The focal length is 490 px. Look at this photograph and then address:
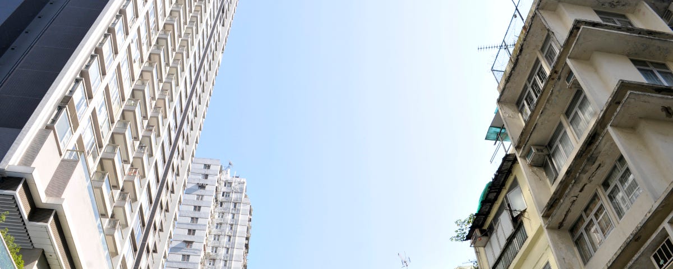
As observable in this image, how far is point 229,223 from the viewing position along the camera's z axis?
2945 inches

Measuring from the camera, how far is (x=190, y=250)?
63.0m

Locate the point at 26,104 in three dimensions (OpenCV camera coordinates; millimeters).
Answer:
(-11424, -1106, 17891)

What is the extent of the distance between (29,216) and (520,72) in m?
18.0

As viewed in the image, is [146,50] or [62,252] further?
[146,50]

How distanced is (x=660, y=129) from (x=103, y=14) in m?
21.7

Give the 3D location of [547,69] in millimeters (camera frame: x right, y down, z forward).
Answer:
(7200, -2228, 16547)

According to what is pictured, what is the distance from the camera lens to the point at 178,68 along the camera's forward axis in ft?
110

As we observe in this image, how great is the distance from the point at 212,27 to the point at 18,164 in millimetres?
32776

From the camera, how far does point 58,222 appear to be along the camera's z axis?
56.2ft

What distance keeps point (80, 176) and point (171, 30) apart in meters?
15.6

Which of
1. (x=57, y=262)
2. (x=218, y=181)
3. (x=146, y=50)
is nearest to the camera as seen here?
(x=57, y=262)

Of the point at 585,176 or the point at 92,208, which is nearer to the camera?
the point at 585,176

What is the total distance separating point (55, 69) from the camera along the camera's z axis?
19391mm

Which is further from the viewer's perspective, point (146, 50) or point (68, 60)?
point (146, 50)

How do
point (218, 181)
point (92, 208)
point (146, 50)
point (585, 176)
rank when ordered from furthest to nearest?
1. point (218, 181)
2. point (146, 50)
3. point (92, 208)
4. point (585, 176)

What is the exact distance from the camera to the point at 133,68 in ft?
85.5

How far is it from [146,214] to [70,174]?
41.3 ft

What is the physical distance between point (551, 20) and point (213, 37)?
122ft

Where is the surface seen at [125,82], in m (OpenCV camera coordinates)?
(-10.96, -2.72, 25.19)

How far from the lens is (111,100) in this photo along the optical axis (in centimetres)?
2344

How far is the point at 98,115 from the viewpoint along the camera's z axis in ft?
72.7

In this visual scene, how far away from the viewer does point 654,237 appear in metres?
10.4
